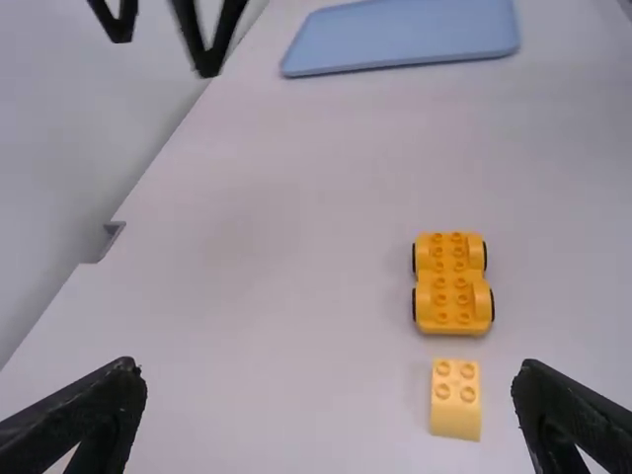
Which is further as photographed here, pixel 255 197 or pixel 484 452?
pixel 255 197

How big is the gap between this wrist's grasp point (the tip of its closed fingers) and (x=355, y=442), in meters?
0.210

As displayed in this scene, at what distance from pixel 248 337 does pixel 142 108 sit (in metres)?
0.435

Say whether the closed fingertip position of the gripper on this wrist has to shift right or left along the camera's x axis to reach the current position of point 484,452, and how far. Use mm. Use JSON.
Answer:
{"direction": "right", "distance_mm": 105}

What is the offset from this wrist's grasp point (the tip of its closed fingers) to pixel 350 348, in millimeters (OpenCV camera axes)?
(21, 54, 225)

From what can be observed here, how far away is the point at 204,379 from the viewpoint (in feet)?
1.076

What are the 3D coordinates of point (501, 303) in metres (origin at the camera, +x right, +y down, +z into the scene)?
(0.145, 0.052, 0.316)

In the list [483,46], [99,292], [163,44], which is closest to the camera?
[99,292]

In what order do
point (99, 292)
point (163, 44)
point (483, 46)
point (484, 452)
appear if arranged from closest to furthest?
point (484, 452), point (99, 292), point (483, 46), point (163, 44)

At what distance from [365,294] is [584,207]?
22.1 centimetres

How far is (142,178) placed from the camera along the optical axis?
1.810 feet

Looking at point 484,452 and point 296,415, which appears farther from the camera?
point 296,415

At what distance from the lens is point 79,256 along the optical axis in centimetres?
49.1

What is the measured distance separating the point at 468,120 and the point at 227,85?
427mm

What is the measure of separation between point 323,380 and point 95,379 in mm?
248

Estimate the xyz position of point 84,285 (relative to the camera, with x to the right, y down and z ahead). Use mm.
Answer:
(-274, 51, 436)

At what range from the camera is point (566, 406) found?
0.074m

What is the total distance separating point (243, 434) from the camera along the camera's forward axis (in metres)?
0.292

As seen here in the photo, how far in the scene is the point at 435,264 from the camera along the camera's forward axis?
325 mm

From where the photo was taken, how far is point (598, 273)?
31.5 centimetres

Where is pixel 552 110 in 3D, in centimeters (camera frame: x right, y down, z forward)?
(27.2, -15.6, 45.5)

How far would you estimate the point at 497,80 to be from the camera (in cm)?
51.9

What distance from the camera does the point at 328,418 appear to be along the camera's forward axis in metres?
0.287

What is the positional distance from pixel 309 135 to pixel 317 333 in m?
0.295

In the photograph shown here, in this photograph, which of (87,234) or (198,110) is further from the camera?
(198,110)

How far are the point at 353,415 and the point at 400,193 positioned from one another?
23.5 centimetres

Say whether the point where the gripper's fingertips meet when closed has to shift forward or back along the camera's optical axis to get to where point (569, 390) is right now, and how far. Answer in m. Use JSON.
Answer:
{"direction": "back", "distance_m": 0.020}
